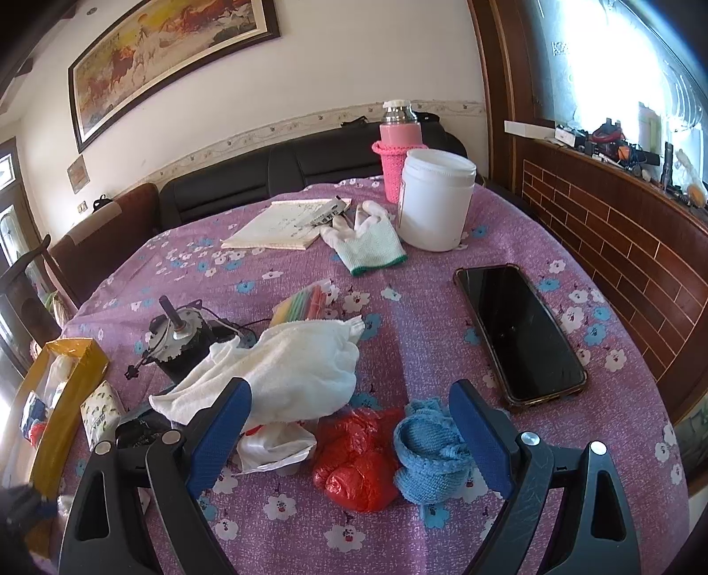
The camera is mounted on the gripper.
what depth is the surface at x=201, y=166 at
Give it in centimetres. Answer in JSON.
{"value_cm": 144.1}
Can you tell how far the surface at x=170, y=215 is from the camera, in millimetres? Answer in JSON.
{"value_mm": 1376}
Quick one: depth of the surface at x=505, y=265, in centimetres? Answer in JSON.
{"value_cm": 25.8}
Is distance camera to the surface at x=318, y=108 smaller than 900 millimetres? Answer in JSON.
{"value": false}
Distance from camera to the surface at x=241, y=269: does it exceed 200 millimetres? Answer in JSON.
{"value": true}
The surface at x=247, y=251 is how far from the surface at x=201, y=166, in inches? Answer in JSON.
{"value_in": 61.6}
